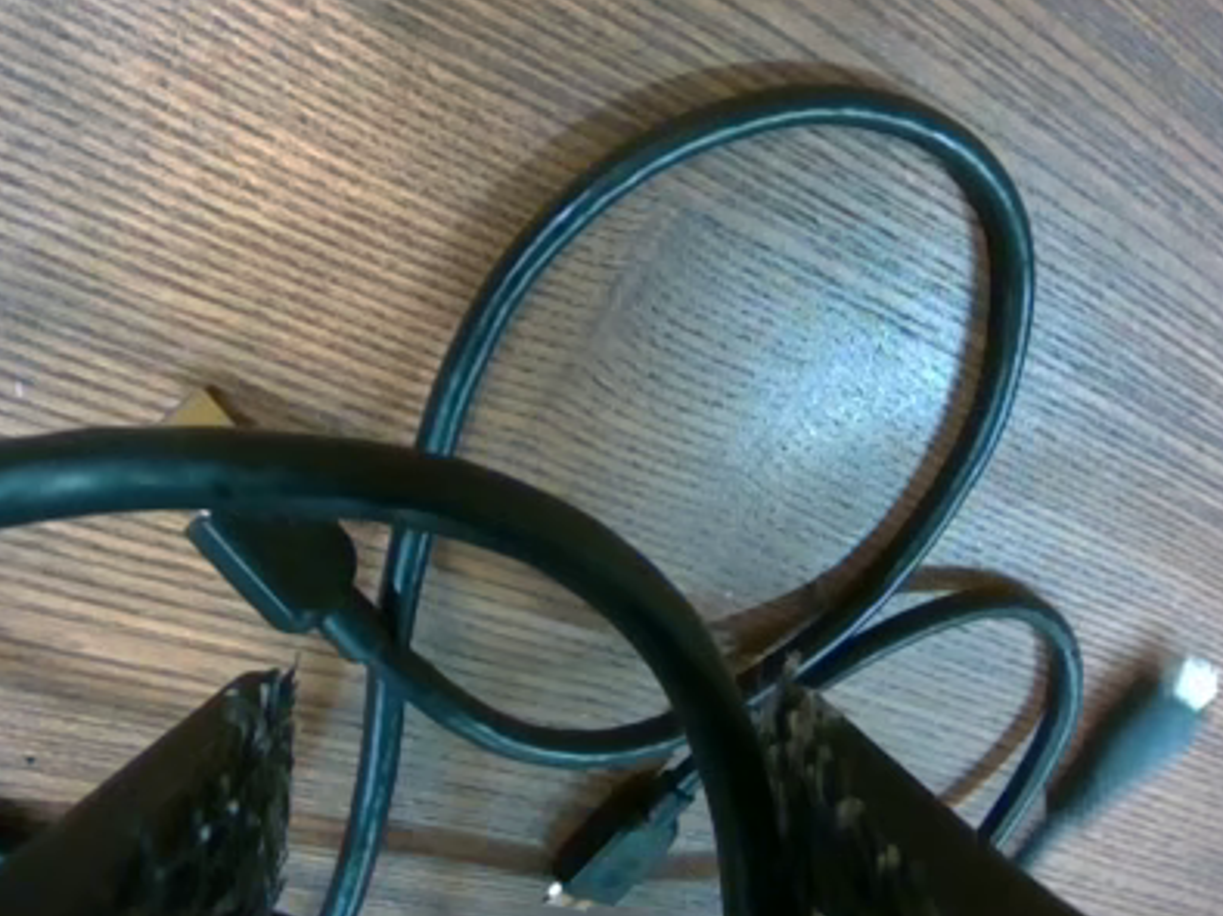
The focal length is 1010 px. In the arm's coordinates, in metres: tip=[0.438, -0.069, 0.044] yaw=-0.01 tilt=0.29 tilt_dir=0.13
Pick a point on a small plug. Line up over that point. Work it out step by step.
Small plug: at (628, 833)
Going straight down, the gripper lands at: (428, 469)
Offset right in the image ≈ 0.035 m
Offset up in the image ≈ -0.083 m
Image right, in the arm's axes = (cos(yaw), sin(yaw)) = (cos(-0.01), sin(-0.01)) = (1.000, -0.010)
Image up, in the arm's axes = (-sin(yaw), cos(yaw)) = (0.010, 1.000)
Move = offset right · image right + offset up · image up = 0.035 · (1.000, -0.010) + (-0.083) · (0.010, 1.000) = (0.034, -0.083) m
New position = tip + move = (0.438, -0.069) + (0.034, -0.083) = (0.472, -0.152) m
Distance to move = √(0.034² + (-0.083)²) = 0.090 m
Lined up before the move (within 0.02 m)? 0.090 ≥ 0.02, so no
